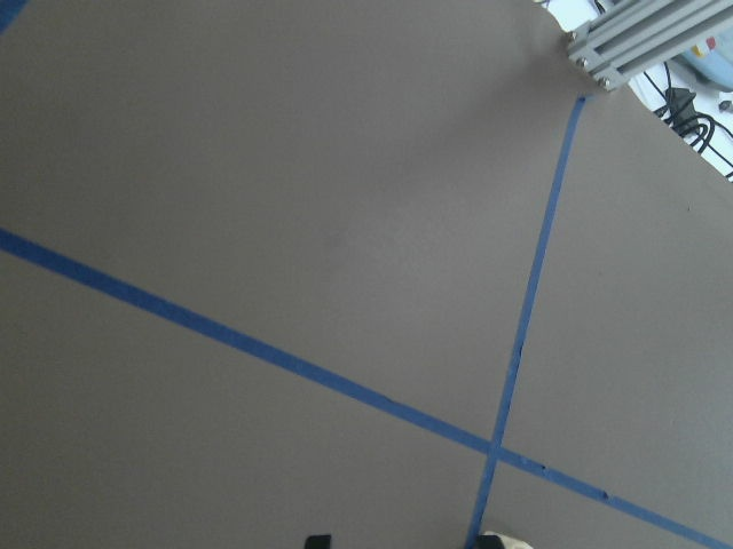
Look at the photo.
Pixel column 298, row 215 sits 34.7 cm from the camera.
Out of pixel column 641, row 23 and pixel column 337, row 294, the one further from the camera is pixel column 641, row 23.
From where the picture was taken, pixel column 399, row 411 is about 35.8 cm away.
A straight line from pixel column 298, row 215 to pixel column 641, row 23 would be 35.1 cm long.
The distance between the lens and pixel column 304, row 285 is 34.1 cm.
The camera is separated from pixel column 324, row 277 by 34.9 cm.
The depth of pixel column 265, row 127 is 34.6 cm.
